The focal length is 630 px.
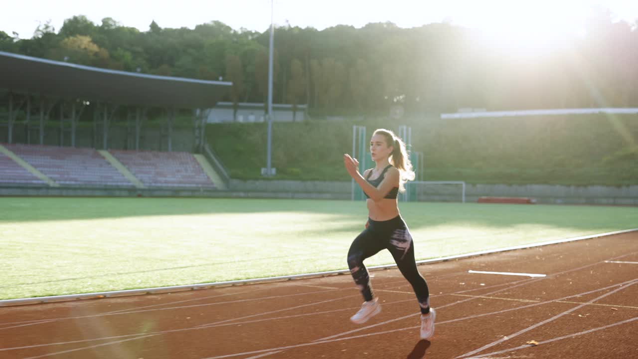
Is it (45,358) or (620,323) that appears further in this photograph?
(620,323)

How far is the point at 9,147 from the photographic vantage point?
54031mm

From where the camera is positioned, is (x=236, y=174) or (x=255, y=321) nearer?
(x=255, y=321)

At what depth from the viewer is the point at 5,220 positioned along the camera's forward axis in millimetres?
22203

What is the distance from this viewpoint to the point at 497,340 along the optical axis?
6.12 meters

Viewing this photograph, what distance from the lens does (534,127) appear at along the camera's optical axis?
71750 millimetres

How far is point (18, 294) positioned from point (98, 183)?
46.8 meters

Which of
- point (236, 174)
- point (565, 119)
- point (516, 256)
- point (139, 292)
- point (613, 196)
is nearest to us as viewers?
point (139, 292)

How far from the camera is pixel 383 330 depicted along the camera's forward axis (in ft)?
21.6

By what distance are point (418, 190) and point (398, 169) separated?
1908 inches

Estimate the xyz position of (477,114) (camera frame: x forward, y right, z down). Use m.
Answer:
(77.69, 19.63, -8.04)

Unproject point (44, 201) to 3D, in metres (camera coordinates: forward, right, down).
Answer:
(37.44, -16.38, 1.32)

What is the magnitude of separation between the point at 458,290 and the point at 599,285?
2262mm

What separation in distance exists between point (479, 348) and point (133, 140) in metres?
67.5

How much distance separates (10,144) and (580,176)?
5054 cm

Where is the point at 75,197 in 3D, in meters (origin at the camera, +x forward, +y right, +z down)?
(45.38, -17.59, 1.31)

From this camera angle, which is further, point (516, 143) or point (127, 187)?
point (516, 143)

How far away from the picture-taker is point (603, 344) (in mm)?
5969

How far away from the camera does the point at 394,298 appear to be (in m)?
8.40

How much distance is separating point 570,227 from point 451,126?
178 feet

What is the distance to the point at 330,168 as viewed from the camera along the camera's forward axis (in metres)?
66.2

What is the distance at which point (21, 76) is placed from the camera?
51.5 metres

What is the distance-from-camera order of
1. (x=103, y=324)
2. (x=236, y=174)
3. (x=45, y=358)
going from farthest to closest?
(x=236, y=174) > (x=103, y=324) > (x=45, y=358)
